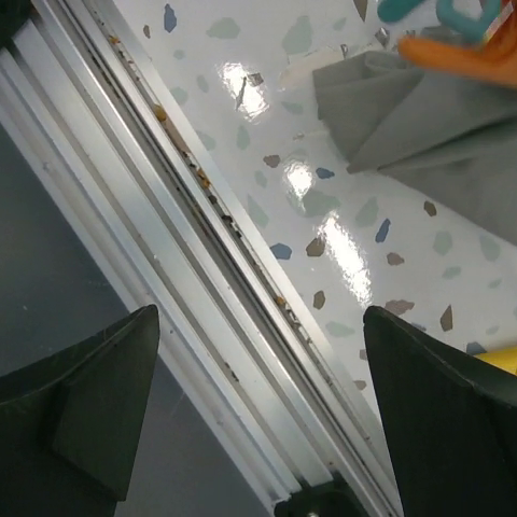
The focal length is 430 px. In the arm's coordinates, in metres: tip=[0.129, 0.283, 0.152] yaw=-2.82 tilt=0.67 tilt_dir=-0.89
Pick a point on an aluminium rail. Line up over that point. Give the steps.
Aluminium rail: pixel (181, 248)
Going straight down, the gripper lands at: (320, 238)
Gap right in the image ≈ -0.101 m
Gap up in the image ≈ -0.013 m
Image right, in the arm's axes = (cos(yaw), sin(yaw)) = (cos(-2.82), sin(-2.82)) = (-0.949, -0.316)
Image up, in the arm's axes = (-sin(yaw), cos(yaw)) = (0.316, -0.949)
Move = gap right * image right + gap up * image up = -0.101 * (-0.949, -0.316) + (-0.013) * (0.316, -0.949) = (0.092, 0.044) m
New position = tip + move = (0.129, 0.283) + (0.092, 0.044) = (0.221, 0.327) m
Distance to move = sqrt(0.092^2 + 0.044^2) = 0.102 m
Lined up to begin with (within 0.02 m)? 0.102 >= 0.02, so no
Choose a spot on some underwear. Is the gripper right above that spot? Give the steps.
Underwear: pixel (472, 140)
Going straight down, the gripper lands at: (320, 238)
Gap right in the image ≈ 0.084 m
Gap up in the image ≈ 0.062 m
Image right, in the arm's axes = (cos(yaw), sin(yaw)) = (cos(-2.82), sin(-2.82)) = (-0.949, -0.316)
Image up, in the arm's axes = (-sin(yaw), cos(yaw)) = (0.316, -0.949)
Move = gap right * image right + gap up * image up = 0.084 * (-0.949, -0.316) + 0.062 * (0.316, -0.949) = (-0.060, -0.085) m
New position = tip + move = (0.129, 0.283) + (-0.060, -0.085) = (0.069, 0.198) m
Distance to move = sqrt((-0.060)^2 + (-0.085)^2) = 0.104 m
Lined up (within 0.02 m)? 0.104 >= 0.02, so no
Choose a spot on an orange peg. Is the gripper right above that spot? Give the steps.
Orange peg: pixel (493, 49)
Going straight down, the gripper lands at: (320, 238)
Gap right in the image ≈ 0.068 m
Gap up in the image ≈ 0.085 m
Image right, in the arm's axes = (cos(yaw), sin(yaw)) = (cos(-2.82), sin(-2.82)) = (-0.949, -0.316)
Image up, in the arm's axes = (-sin(yaw), cos(yaw)) = (0.316, -0.949)
Move = gap right * image right + gap up * image up = 0.068 * (-0.949, -0.316) + 0.085 * (0.316, -0.949) = (-0.038, -0.102) m
New position = tip + move = (0.129, 0.283) + (-0.038, -0.102) = (0.091, 0.181) m
Distance to move = sqrt((-0.038)^2 + (-0.102)^2) = 0.109 m
Lined up (within 0.02 m)? 0.109 >= 0.02, so no
